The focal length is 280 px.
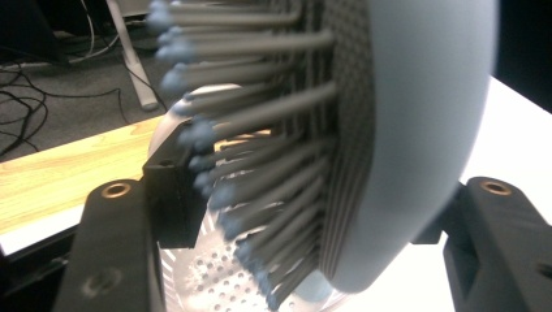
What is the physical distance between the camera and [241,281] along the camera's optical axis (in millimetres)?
204

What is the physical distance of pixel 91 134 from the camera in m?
1.137

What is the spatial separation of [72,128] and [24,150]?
0.176m

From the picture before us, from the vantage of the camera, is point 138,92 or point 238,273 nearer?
point 238,273

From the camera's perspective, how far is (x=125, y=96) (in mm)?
1287

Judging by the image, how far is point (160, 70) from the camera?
1.402m

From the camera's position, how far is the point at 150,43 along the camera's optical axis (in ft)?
5.078

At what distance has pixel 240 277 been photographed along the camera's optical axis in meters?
0.206

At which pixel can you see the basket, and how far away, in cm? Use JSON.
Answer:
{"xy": [208, 276], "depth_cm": 20.4}

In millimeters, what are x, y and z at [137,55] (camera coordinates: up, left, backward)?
(507, 692, -1408)

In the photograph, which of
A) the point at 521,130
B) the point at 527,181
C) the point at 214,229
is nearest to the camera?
the point at 214,229

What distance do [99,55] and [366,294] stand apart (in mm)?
1715

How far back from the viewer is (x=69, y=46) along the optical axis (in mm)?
1465

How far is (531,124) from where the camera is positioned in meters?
0.338

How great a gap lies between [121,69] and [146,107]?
1.206 ft

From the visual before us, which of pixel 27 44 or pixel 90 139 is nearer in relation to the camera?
pixel 90 139

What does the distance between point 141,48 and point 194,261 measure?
1601 millimetres

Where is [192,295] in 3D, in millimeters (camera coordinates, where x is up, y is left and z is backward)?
(-97, 58, -195)
